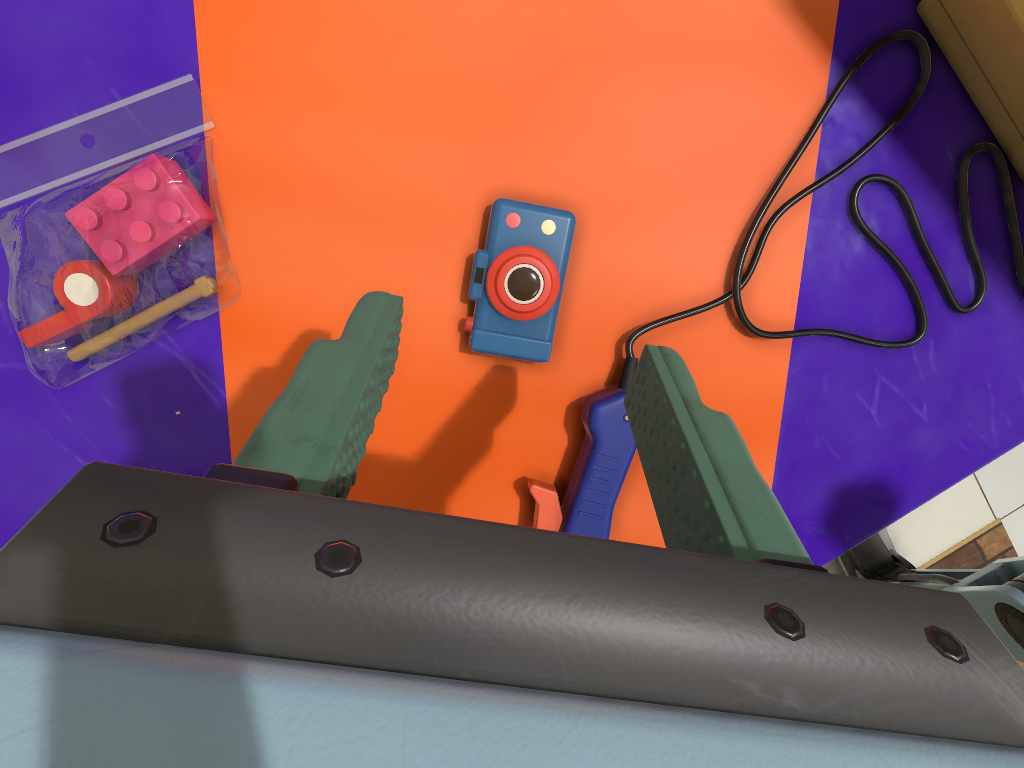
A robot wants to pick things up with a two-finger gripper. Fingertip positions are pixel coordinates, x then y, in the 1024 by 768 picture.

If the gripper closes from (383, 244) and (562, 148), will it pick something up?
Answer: No

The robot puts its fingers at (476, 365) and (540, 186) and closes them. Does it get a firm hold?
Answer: Yes

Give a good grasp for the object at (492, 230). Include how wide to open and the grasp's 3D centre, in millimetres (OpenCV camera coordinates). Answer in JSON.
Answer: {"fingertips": [[443, 267], [587, 295]], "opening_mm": 60, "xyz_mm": [2, -42, 226]}

